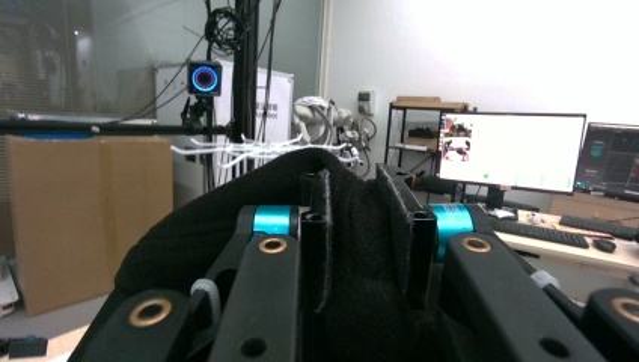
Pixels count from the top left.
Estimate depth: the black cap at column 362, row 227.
Approximately 3.8 inches
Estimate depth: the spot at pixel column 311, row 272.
Approximately 3.2 inches
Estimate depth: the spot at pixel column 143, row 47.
Approximately 102.9 inches
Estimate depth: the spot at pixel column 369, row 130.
Approximately 139.2 inches
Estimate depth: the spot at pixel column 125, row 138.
Approximately 74.2 inches
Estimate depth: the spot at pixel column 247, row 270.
Approximately 2.5 inches
